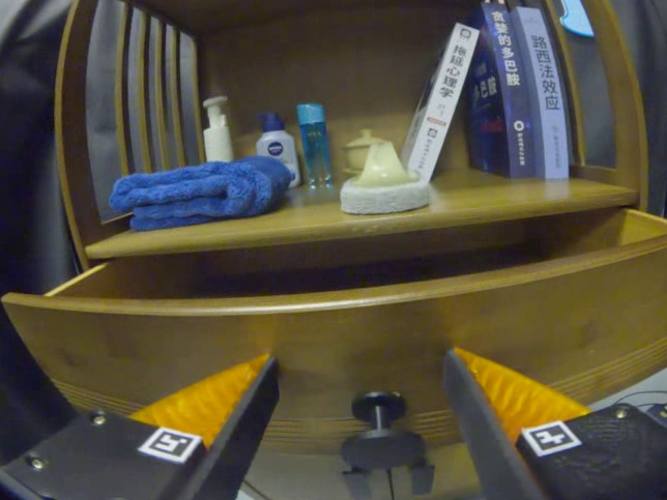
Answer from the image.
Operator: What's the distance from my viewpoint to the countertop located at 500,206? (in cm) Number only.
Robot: 23.5
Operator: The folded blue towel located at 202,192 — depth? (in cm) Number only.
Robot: 29.4
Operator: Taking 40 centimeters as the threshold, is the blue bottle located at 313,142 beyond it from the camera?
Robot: yes
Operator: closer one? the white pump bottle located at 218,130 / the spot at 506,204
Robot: spot at 506,204
